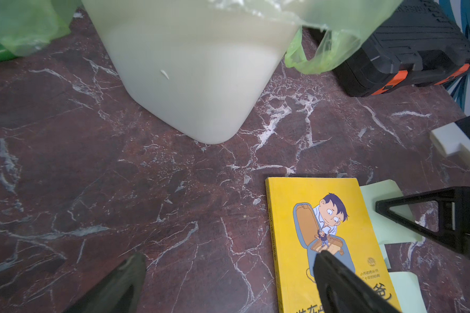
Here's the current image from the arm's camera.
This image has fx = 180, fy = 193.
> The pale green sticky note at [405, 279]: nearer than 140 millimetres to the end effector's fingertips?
No.
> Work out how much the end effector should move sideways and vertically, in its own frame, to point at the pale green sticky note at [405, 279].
Right 24.3 centimetres, down 16.3 centimetres.
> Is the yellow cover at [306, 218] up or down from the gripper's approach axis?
Down.
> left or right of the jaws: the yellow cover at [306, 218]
Right.
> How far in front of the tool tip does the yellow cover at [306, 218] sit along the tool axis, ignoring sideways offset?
About 11.8 centimetres.
